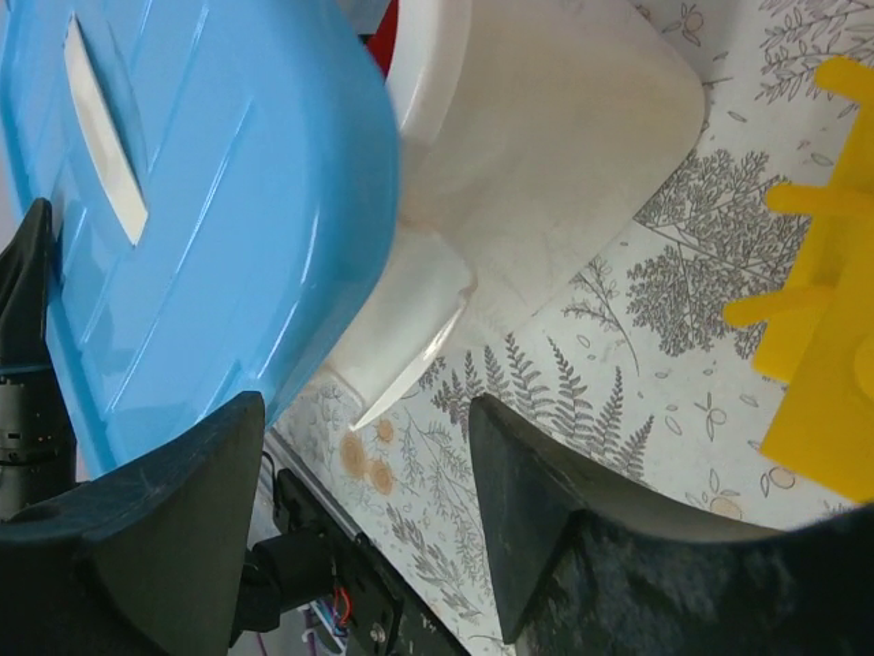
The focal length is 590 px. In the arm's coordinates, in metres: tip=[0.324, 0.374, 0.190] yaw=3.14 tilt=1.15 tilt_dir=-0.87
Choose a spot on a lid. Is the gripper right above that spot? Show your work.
Lid: pixel (200, 137)
Where the gripper would land: (720, 348)
Offset right in the picture: about -0.070 m
Offset up in the picture: about 0.077 m
Picture right, in the arm's axes = (cos(yaw), sin(yaw)) = (cos(3.14), sin(3.14)) = (-1.000, 0.002)
Picture up, in the arm's axes = (-sin(yaw), cos(yaw)) = (-0.002, -1.000)
Move = offset right * picture right + offset up * picture up = -0.070 * (-1.000, 0.002) + 0.077 * (-0.002, -1.000) = (0.070, -0.077) m
Target = tip + move = (0.324, 0.374) + (0.070, -0.077) = (0.394, 0.297) m
Distance to move = sqrt(0.070^2 + (-0.077)^2) = 0.104 m
Lined up (within 0.02 m)? 0.104 >= 0.02, so no
